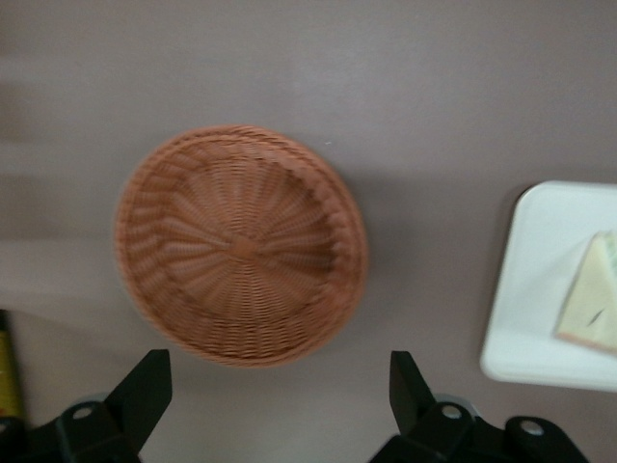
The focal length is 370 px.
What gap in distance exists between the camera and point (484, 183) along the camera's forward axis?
1.446ft

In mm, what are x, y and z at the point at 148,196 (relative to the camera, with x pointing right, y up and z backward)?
(-189, 47, -435)

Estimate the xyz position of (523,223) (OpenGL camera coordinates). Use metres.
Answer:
(0.255, 0.016, -0.448)

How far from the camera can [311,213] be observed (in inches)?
17.61

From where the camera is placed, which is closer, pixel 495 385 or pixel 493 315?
pixel 493 315

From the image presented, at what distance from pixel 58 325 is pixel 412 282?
1.664 ft

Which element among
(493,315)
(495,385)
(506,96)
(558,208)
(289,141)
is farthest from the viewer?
(495,385)

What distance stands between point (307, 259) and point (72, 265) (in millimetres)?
326

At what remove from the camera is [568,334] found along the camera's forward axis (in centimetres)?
48.4

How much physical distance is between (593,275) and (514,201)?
0.454ft

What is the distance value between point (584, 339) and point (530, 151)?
0.260m

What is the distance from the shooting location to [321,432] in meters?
0.562

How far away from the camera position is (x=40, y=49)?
1.421ft

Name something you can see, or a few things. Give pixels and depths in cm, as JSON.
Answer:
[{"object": "tray", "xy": [535, 288], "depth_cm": 47.0}]

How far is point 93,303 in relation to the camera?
0.526 metres

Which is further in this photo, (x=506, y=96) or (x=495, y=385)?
(x=495, y=385)

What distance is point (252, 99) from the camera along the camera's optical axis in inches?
17.01

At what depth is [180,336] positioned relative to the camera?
473 millimetres
